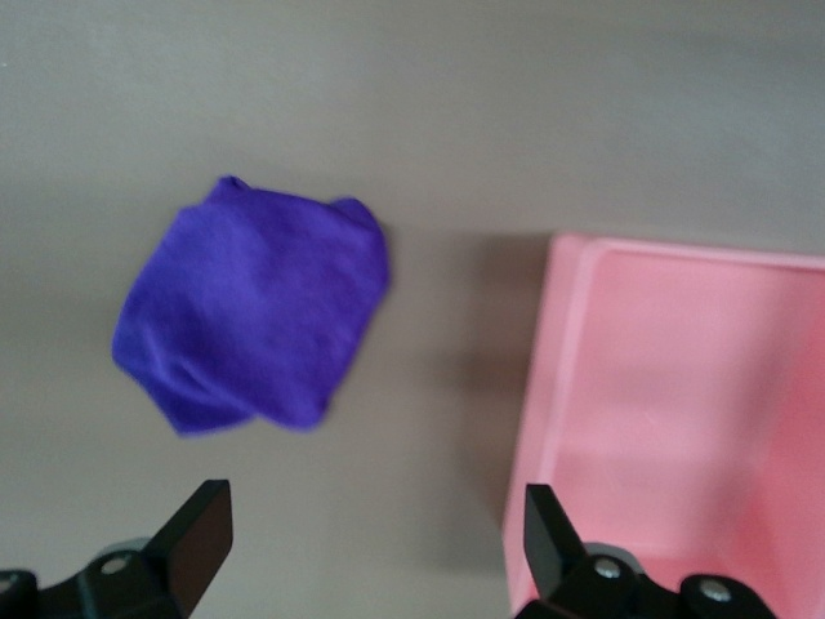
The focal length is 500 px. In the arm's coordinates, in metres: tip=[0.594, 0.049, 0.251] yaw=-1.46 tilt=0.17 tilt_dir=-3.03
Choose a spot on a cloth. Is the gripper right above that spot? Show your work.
Cloth: pixel (261, 310)
Going straight down, the gripper lands at: (398, 298)
Offset right in the image ≈ -0.107 m
Offset up in the image ≈ -0.003 m
Image right, in the arm's axes = (cos(yaw), sin(yaw)) = (cos(-1.46), sin(-1.46)) = (0.111, -0.994)
Image up, in the arm's axes = (-sin(yaw), cos(yaw)) = (0.994, 0.111)
Move = offset right × image right + offset up × image up = -0.107 × (0.111, -0.994) + (-0.003) × (0.994, 0.111) = (-0.015, 0.106) m
Target = tip + move = (0.594, 0.049) + (-0.015, 0.106) = (0.579, 0.155) m
Distance to move = √((-0.015)² + 0.106²) = 0.107 m
Lined up (within 0.02 m)? 0.107 ≥ 0.02, so no
